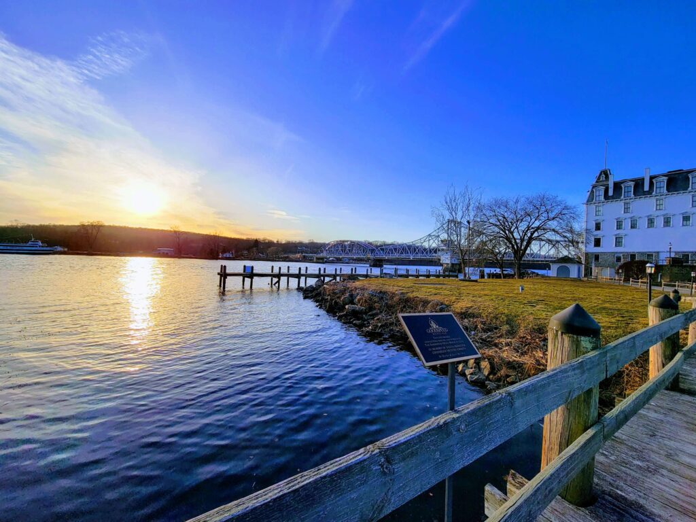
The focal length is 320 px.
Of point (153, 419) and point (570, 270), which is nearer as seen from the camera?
point (153, 419)

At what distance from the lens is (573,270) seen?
139ft

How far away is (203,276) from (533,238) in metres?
42.6

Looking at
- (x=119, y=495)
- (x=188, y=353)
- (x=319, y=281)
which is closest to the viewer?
(x=119, y=495)

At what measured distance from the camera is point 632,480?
2781mm

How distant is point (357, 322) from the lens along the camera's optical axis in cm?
1583

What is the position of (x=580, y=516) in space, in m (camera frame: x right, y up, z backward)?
(1.73, -1.90, -2.37)

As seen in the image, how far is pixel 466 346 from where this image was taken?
2502 mm

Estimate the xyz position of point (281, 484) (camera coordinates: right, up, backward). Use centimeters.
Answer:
(-18, -61, -86)

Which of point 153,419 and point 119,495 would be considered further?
point 153,419

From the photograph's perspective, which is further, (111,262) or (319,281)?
(111,262)

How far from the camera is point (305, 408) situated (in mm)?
6516

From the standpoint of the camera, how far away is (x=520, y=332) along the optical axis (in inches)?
381

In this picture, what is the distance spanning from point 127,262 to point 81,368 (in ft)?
277

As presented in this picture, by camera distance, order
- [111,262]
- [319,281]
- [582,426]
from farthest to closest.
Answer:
[111,262]
[319,281]
[582,426]

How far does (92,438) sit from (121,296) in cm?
2115

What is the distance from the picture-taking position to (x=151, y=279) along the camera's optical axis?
3803 cm

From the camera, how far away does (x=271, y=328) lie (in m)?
14.6

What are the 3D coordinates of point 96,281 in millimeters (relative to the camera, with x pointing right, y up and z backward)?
(-24832, -2050, -31500)

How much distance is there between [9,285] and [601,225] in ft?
206

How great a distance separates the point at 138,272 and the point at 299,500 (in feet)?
188

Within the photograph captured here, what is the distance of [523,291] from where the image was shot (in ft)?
61.9

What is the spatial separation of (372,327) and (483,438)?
13.0m
